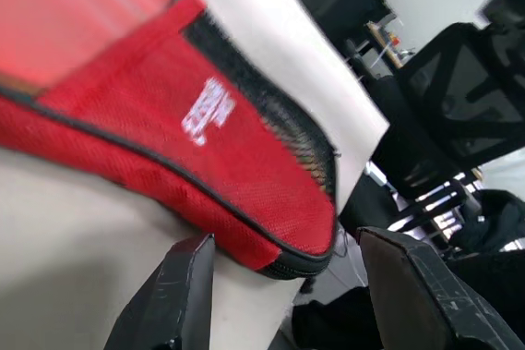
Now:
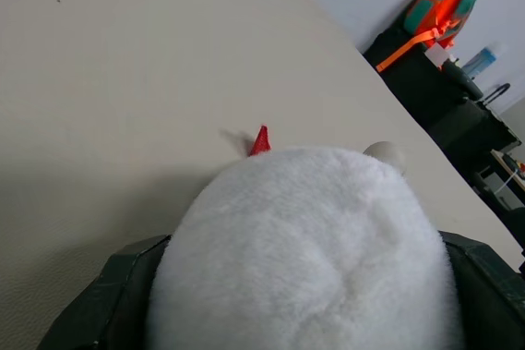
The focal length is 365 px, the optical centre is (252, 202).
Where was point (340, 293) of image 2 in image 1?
out of view
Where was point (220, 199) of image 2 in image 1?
out of view
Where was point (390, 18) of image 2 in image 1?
out of view
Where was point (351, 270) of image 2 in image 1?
out of view
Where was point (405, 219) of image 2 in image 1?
out of view
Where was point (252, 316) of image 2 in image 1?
out of view
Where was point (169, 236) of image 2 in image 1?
on the gripper
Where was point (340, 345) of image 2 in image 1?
out of view
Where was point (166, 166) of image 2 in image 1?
out of view
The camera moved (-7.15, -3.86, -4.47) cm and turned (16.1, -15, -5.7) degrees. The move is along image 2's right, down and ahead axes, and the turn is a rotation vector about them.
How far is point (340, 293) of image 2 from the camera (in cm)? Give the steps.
Same point in image 1: out of view, so can't triangulate
Depth ≈ 6.8 cm
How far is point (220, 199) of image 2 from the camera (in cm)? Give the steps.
Same point in image 1: out of view, so can't triangulate
Depth ≈ 8.0 cm
